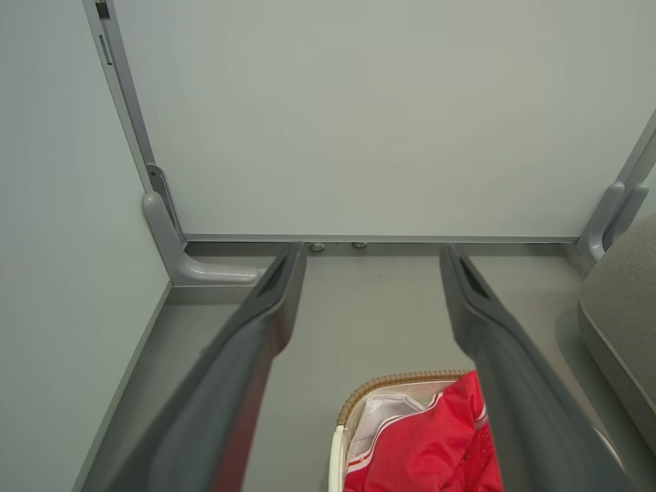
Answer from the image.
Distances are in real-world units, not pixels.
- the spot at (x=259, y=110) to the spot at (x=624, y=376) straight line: 721 millimetres
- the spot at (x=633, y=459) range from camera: 452 millimetres
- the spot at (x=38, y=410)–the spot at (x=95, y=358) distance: 90 millimetres
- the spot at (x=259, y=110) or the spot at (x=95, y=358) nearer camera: the spot at (x=95, y=358)
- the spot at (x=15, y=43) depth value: 288 millimetres
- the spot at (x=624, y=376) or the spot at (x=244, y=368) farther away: the spot at (x=624, y=376)
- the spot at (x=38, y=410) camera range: 334 millimetres
